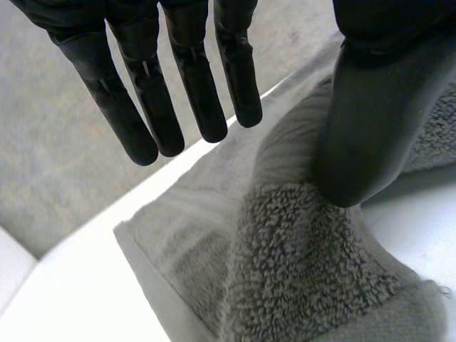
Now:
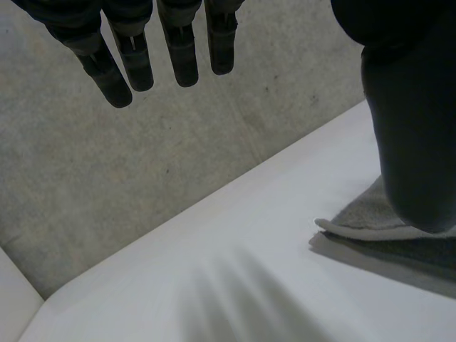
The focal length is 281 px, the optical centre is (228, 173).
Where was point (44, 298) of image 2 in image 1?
[37, 260]
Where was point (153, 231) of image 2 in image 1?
[140, 184]
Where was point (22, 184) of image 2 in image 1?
out of view
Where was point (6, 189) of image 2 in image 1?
out of view
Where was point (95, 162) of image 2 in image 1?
[70, 117]
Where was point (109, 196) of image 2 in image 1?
[90, 152]
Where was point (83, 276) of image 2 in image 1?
[75, 234]
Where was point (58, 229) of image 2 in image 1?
[41, 190]
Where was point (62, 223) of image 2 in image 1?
[45, 184]
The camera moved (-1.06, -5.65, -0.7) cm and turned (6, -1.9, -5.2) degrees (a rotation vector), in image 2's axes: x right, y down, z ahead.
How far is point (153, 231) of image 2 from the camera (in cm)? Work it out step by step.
Match in image 1: (140, 184)
Lens distortion: small
With the camera's turn undone = (140, 184) rotated by (-6, 1.9, 5.2) degrees = (147, 206)
Shift in y = 206 - 231 = -25 px
Pixels from centre = 206 - 173 = 33 px
Depth = (focal length · move down - pixels from centre · move ahead) / shift = (281 · (-5.65) - 33 · (-0.7)) / (-25) = (-1587.65 - (-23.1)) / (-25) = -1564.55 / (-25) = 62.6 cm
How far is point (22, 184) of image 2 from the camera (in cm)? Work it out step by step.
Match in image 1: out of view, so can't triangulate
Depth by eye ≈ 55.5 cm
